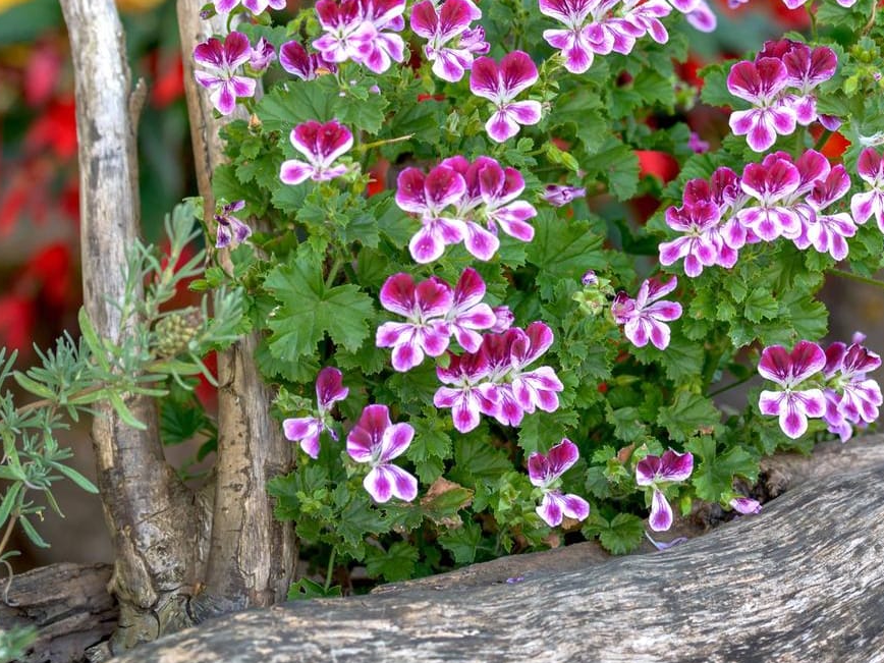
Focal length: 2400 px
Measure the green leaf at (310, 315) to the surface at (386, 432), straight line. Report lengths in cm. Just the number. 5.4
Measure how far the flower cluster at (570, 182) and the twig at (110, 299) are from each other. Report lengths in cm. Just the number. 17.7
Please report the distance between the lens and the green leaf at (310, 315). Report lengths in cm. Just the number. 82.7
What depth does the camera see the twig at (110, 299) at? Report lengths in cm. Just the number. 89.6
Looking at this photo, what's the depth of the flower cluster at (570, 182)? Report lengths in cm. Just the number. 89.7
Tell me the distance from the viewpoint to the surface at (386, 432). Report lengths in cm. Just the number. 84.9
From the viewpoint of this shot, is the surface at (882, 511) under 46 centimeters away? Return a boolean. False
